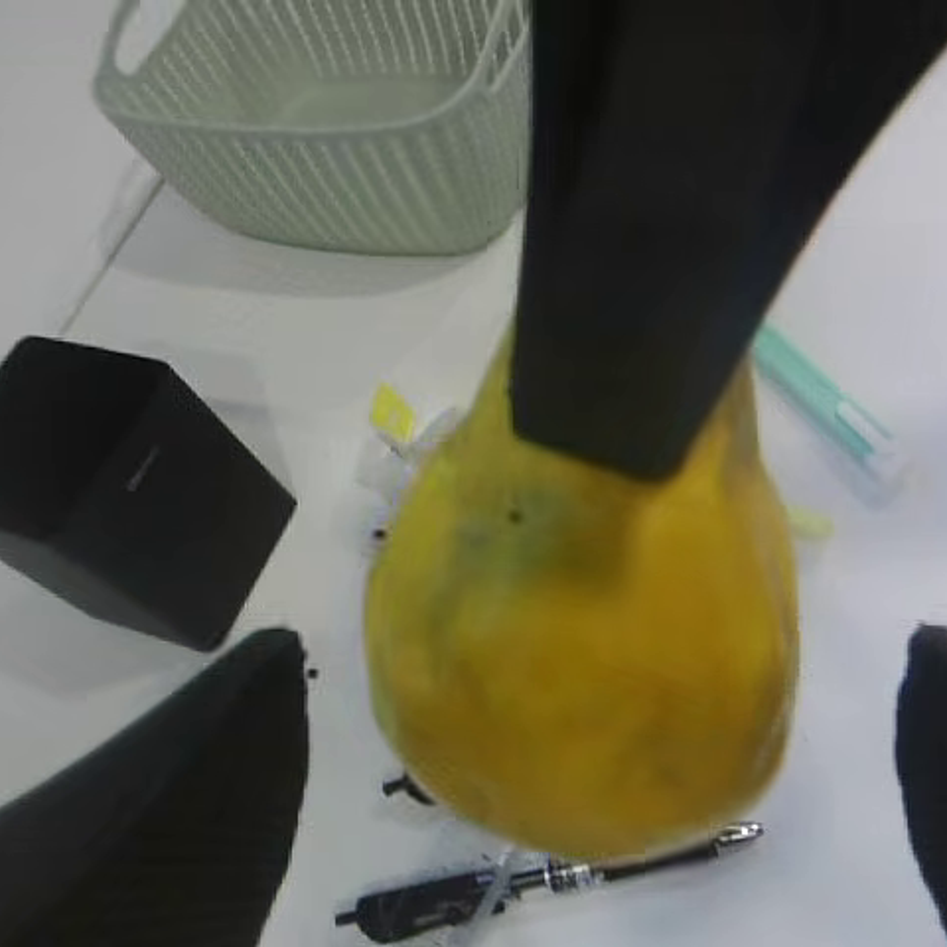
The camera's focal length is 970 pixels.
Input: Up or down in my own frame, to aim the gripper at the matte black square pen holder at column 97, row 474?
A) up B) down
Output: B)
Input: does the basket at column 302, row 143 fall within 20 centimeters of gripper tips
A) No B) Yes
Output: A)
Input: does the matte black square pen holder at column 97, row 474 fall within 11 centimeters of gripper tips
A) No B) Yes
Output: A)
